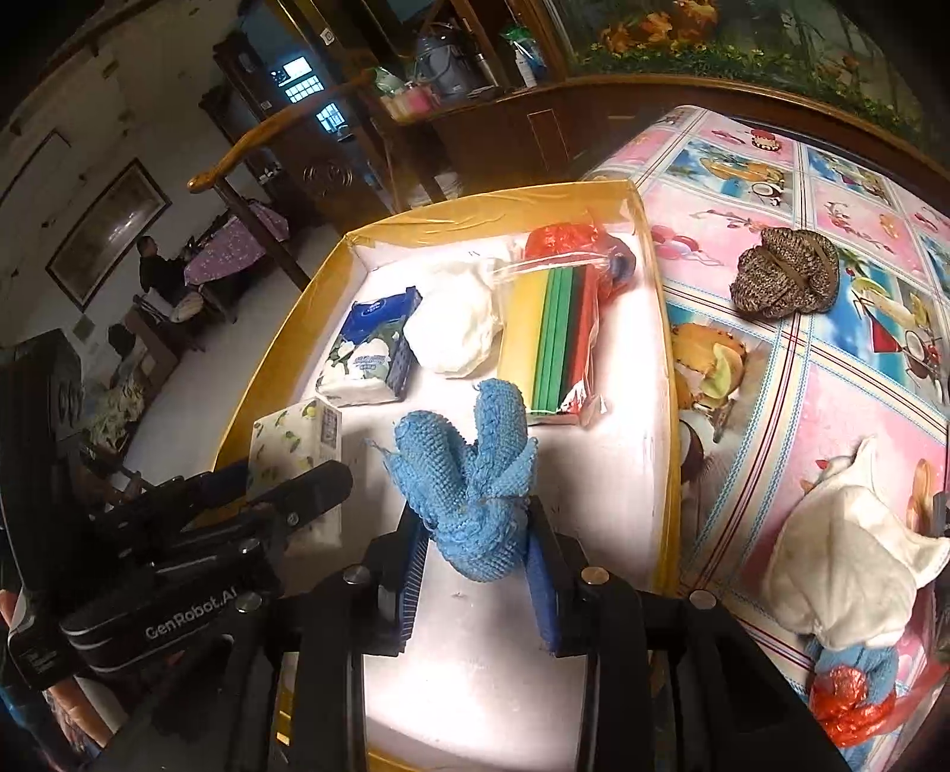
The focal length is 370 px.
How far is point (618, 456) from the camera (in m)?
0.143
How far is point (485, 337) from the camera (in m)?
0.177
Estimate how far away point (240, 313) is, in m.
2.868
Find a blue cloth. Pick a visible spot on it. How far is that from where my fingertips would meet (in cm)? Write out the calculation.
Where the fingertips would meet: at (472, 511), depth ≈ 12.9 cm
Blue cloth: at (469, 475), depth ≈ 9.6 cm
Forward = object depth - fingertip depth = 9.6 - 12.9 = -3.3 cm
Right of the fingertips ≈ -0.1 cm
Down from the fingertips ≈ -1.9 cm
Straight-line distance = sqrt(forward^2 + right^2 + down^2) = sqrt((-3.3)^2 + (-0.1)^2 + (-1.9)^2) = 3.8 cm
